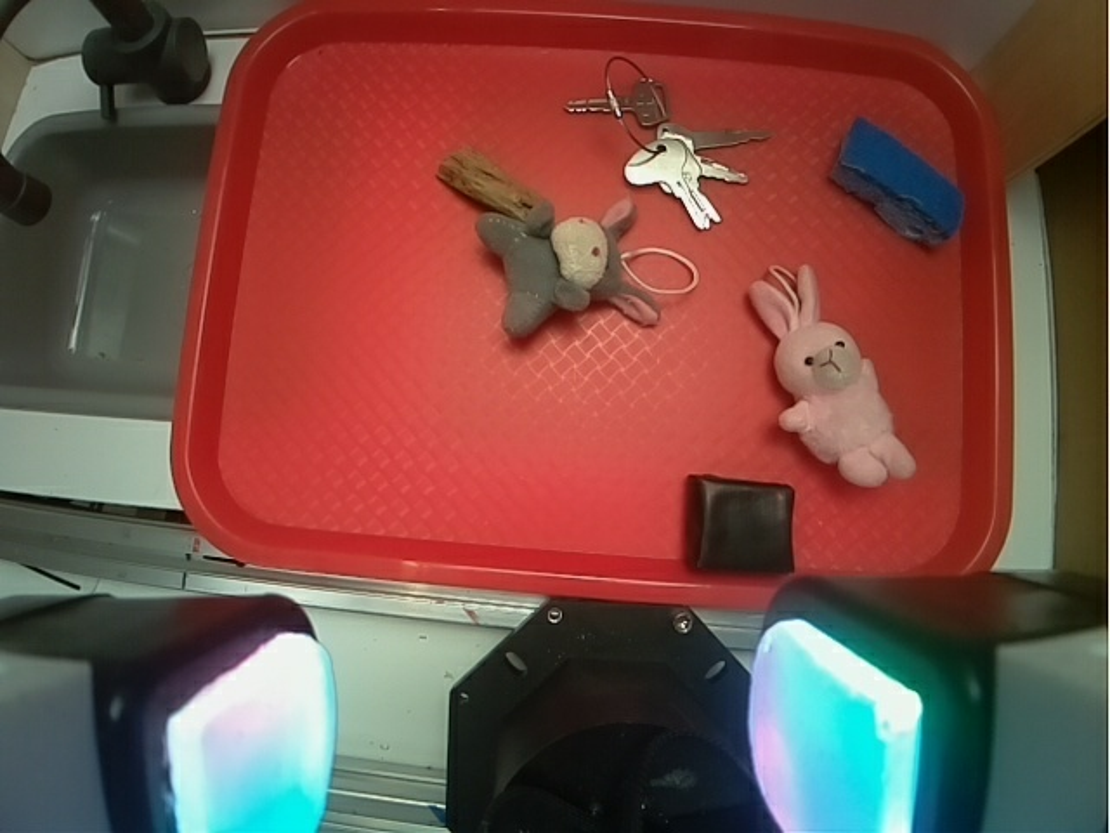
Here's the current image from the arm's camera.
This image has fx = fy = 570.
1. width of the blue sponge?
(a) 1.6 centimetres
(b) 1.1 centimetres
(c) 3.5 centimetres
(d) 2.4 centimetres
c
2. What's the camera depth reading for the bunny?
(a) 39.8 centimetres
(b) 17.2 centimetres
(c) 60.6 centimetres
(d) 26.2 centimetres
d
3. Please determine how far apart the bunny at x=831, y=377 and the bench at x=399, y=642 are.
(a) 50.7 centimetres
(b) 24.9 centimetres
b
